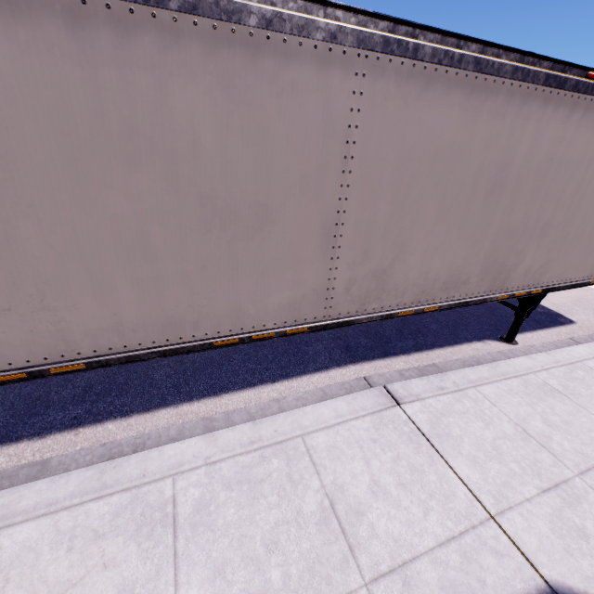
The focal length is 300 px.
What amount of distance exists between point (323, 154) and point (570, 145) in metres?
3.28

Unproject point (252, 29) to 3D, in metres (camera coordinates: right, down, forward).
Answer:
(-0.30, -1.81, 2.01)

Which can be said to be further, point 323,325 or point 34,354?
point 323,325

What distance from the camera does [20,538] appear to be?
2.24 meters

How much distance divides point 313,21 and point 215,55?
29.1 inches

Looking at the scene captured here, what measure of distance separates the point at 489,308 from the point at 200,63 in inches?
296

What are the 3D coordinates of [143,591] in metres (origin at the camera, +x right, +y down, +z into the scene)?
(-1.05, 2.01, 2.02)

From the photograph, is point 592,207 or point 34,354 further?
point 592,207

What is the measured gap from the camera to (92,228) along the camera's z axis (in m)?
2.21

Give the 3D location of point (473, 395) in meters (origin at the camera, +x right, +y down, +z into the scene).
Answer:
(2.30, 1.29, 3.87)

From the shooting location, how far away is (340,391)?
13.0ft

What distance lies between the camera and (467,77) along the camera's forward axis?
2711 millimetres

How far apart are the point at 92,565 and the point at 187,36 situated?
3.67 meters

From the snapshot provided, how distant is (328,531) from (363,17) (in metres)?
4.00

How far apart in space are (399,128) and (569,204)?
10.4 feet

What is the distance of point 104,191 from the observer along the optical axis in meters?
2.13

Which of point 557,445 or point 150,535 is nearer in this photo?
point 150,535

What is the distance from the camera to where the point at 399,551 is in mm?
2289

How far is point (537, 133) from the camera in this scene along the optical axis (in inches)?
130

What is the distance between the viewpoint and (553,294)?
28.0 feet

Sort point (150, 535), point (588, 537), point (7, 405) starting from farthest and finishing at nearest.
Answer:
point (7, 405), point (588, 537), point (150, 535)

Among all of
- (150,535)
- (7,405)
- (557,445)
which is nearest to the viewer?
(150,535)

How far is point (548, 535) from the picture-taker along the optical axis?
97.0 inches
